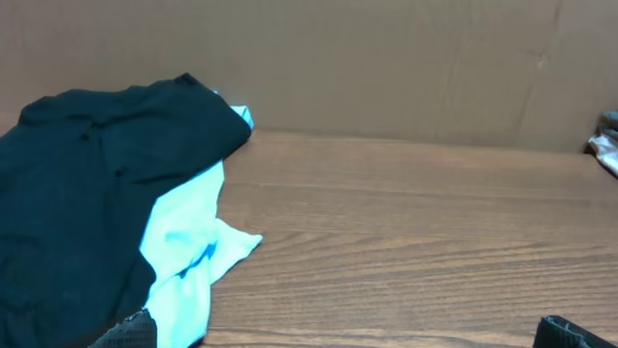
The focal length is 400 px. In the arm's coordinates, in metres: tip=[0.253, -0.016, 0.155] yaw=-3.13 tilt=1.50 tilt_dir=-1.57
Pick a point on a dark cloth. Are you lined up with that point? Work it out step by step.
Dark cloth: pixel (58, 187)
Spot straight below the gripper: below the image
Offset right in the image ≈ -0.242 m
Offset up in the image ≈ 0.237 m
Image right, in the arm's axes = (cos(yaw), sin(yaw)) = (cos(-3.13), sin(-3.13)) = (-1.000, -0.012)
Image up, in the arm's axes = (-sin(yaw), cos(yaw)) = (0.012, -1.000)
Move = offset right · image right + offset up · image up = -0.242 · (-1.000, -0.012) + 0.237 · (0.012, -1.000) = (0.245, -0.234) m
Goal = tip + move = (0.253, -0.016) + (0.245, -0.234) = (0.498, -0.250) m
Length of the move = √(0.245² + (-0.234)²) = 0.339 m
Lined up (within 0.02 m)? 0.339 ≥ 0.02, so no
